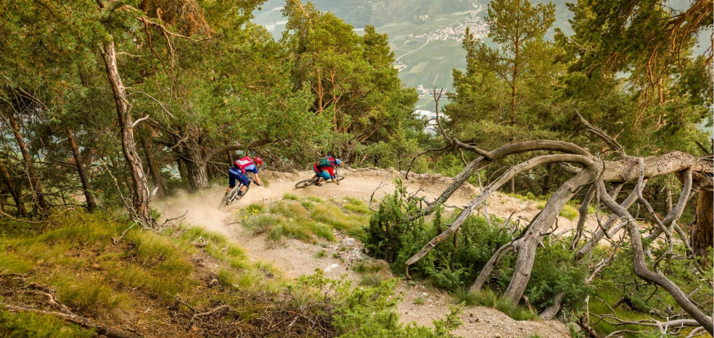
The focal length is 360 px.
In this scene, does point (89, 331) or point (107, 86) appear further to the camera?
point (107, 86)

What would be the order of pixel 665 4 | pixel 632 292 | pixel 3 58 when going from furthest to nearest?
1. pixel 665 4
2. pixel 632 292
3. pixel 3 58

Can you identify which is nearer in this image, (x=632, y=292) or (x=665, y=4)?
(x=632, y=292)

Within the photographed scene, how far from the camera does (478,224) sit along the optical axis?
21.5ft

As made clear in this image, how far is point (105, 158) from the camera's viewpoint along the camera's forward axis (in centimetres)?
1017

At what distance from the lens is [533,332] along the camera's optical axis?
408 cm

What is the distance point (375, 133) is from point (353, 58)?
7.31m

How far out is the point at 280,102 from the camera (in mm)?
12656

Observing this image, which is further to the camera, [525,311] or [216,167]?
[216,167]

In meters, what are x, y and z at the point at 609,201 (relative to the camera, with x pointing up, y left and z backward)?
(-0.47, -3.74, -5.34)

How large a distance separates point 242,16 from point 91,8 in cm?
982

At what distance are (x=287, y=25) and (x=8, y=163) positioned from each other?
17083 millimetres

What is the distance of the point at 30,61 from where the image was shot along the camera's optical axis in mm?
4676

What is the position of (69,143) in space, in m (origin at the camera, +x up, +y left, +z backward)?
(0.58, 6.48, -8.14)

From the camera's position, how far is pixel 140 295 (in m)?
3.64

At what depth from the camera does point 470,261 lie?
232 inches

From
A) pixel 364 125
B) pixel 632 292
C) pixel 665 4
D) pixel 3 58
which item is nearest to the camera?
pixel 3 58

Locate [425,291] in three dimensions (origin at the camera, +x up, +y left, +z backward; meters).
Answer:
(-1.84, -1.02, -5.42)

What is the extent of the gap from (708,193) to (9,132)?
12.8m

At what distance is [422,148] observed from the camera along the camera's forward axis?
1060 inches

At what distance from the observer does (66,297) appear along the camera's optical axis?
309 cm

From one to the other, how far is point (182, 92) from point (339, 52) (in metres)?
17.8

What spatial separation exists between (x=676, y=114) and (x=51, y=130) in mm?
13617
